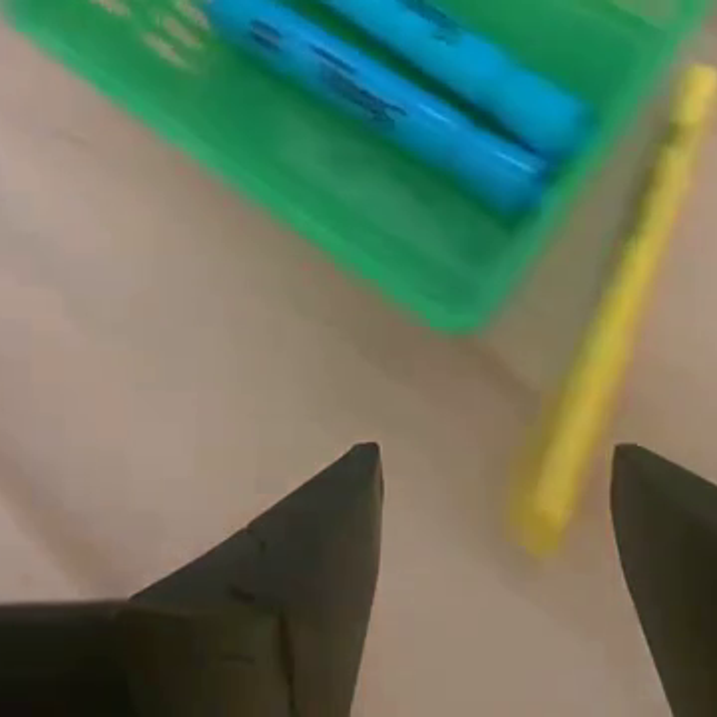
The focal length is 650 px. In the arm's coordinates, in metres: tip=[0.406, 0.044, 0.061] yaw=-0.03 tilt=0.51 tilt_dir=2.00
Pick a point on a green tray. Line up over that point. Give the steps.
Green tray: pixel (403, 230)
Where the gripper would land: (539, 453)
Gap right in the picture ≈ -0.040 m
Gap up in the picture ≈ 0.066 m
Picture right, in the arm's axes = (cos(yaw), sin(yaw)) = (cos(-0.03), sin(-0.03)) = (1.000, -0.030)
Picture up, in the arm's axes = (-sin(yaw), cos(yaw)) = (0.030, 1.000)
Move = gap right · picture right + gap up · picture up = -0.040 · (1.000, -0.030) + 0.066 · (0.030, 1.000) = (-0.038, 0.067) m
Goal = tip + move = (0.406, 0.044) + (-0.038, 0.067) = (0.368, 0.111) m
Distance to move = √((-0.038)² + 0.067²) = 0.077 m
Already lined up (within 0.02 m)? 0.077 ≥ 0.02, so no
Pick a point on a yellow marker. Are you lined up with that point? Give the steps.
Yellow marker: pixel (576, 417)
Where the gripper would land: (539, 453)
Gap right in the picture ≈ 0.010 m
Gap up in the picture ≈ 0.009 m
Picture right, in the arm's axes = (cos(yaw), sin(yaw)) = (cos(-0.03), sin(-0.03)) = (1.000, -0.030)
Picture up, in the arm's axes = (-sin(yaw), cos(yaw)) = (0.030, 1.000)
Move = gap right · picture right + gap up · picture up = 0.010 · (1.000, -0.030) + 0.009 · (0.030, 1.000) = (0.010, 0.009) m
Goal = tip + move = (0.406, 0.044) + (0.010, 0.009) = (0.416, 0.053) m
Distance to move = √(0.010² + 0.009²) = 0.013 m
Lined up (within 0.02 m)? 0.013 < 0.02, so yes
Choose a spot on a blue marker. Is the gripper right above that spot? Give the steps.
Blue marker: pixel (363, 88)
Where the gripper would land: (539, 453)
Gap right in the picture ≈ -0.045 m
Gap up in the picture ≈ 0.100 m
Picture right, in the arm's axes = (cos(yaw), sin(yaw)) = (cos(-0.03), sin(-0.03)) = (1.000, -0.030)
Picture up, in the arm's axes = (-sin(yaw), cos(yaw)) = (0.030, 1.000)
Move = gap right · picture right + gap up · picture up = -0.045 · (1.000, -0.030) + 0.100 · (0.030, 1.000) = (-0.042, 0.101) m
Goal = tip + move = (0.406, 0.044) + (-0.042, 0.101) = (0.364, 0.145) m
Distance to move = √((-0.042)² + 0.101²) = 0.109 m
Lined up (within 0.02 m)? 0.109 ≥ 0.02, so no
